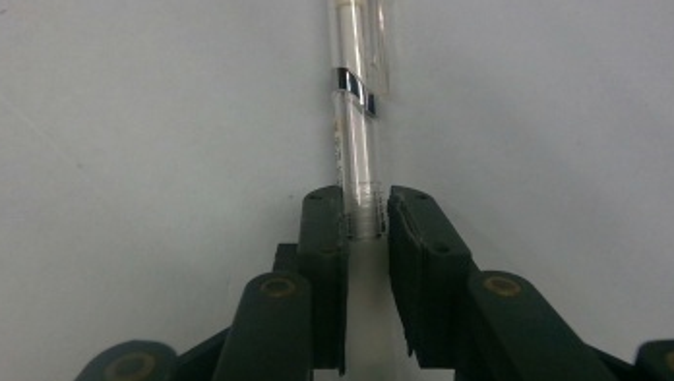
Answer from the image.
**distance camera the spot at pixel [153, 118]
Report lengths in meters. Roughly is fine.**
0.11

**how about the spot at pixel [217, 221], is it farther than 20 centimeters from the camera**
no

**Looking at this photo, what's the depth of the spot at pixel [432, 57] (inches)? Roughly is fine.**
5

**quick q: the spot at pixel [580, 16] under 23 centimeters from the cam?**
yes

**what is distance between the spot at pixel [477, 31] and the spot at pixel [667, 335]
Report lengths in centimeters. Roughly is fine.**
11

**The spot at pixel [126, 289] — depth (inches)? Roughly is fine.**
4

